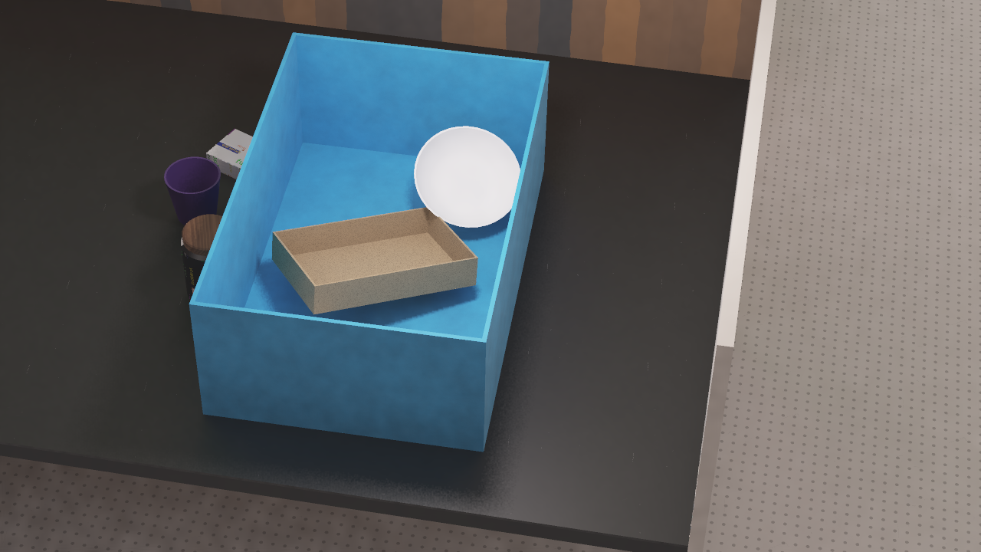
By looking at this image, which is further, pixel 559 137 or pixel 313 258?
pixel 559 137

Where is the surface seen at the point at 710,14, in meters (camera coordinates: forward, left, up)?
(3.247, -0.364, 0.431)

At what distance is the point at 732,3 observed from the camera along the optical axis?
10.576 ft

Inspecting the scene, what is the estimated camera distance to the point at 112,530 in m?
3.435

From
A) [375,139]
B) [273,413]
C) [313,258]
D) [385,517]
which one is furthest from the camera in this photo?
[385,517]

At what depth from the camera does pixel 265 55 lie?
3350 millimetres

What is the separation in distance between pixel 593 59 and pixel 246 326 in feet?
3.233

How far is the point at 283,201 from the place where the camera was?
3084mm

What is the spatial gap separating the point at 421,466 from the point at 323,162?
650 mm

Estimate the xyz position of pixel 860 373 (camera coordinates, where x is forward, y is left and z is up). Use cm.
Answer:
(373.3, -70.2, -18.5)

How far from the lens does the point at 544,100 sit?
118.10 inches

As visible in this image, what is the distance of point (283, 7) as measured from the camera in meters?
3.395

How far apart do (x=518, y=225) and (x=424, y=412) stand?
32.1 centimetres

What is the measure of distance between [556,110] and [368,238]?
17.96 inches

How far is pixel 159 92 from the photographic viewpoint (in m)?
3.274

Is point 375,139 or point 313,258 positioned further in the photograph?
point 375,139

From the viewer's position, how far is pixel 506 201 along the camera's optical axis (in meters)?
3.030
